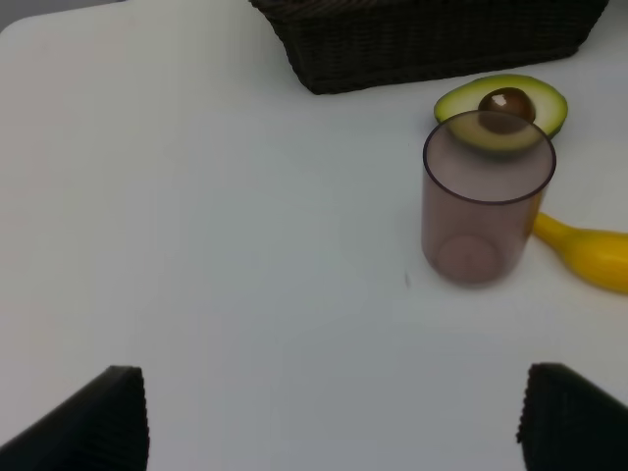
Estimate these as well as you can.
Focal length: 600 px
Prompt: What is the longest measurement of the translucent mauve cup?
Response: 10 cm.

Prompt: What's the minimum gripper opening that fits around the translucent mauve cup?
Response: 6 cm.

